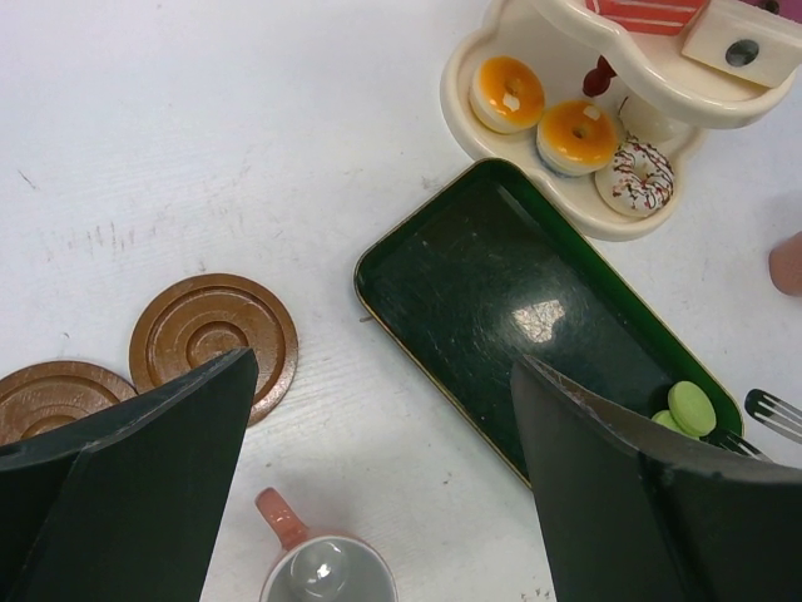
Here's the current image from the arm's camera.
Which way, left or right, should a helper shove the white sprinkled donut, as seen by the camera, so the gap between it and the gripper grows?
Right.
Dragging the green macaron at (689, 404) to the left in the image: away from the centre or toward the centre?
Toward the centre.
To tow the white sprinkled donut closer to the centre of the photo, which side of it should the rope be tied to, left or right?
Left.
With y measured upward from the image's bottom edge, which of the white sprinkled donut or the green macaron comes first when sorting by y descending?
The white sprinkled donut.
